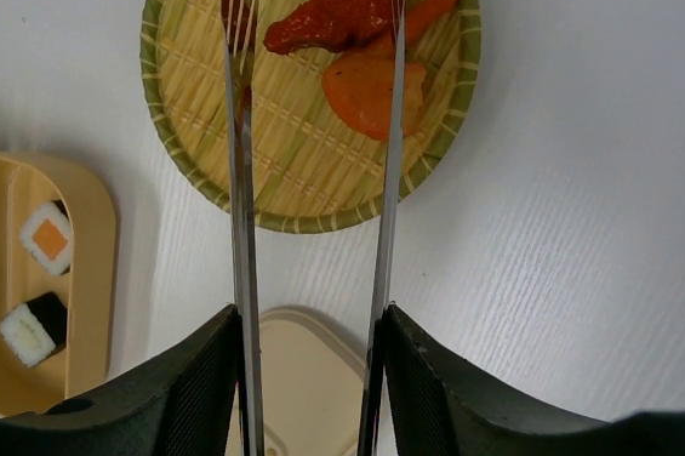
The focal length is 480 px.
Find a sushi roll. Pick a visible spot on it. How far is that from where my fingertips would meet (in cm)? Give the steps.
Where the fingertips would meet: pixel (310, 312), depth ~ 14.9 cm
Sushi roll: pixel (33, 329), depth ~ 32.6 cm
Forward = object depth - fingertip depth = 32.6 - 14.9 = 17.7 cm
Right of the fingertips ~ -19.6 cm
Down from the fingertips ~ 3.6 cm
Total distance = sqrt(forward**2 + right**2 + down**2) = sqrt(17.7**2 + (-19.6)**2 + 3.6**2) = 26.7 cm
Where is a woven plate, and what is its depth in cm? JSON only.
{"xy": [318, 170], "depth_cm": 25.4}
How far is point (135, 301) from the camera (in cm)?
32.9
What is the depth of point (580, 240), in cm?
23.5
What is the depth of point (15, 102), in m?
0.319
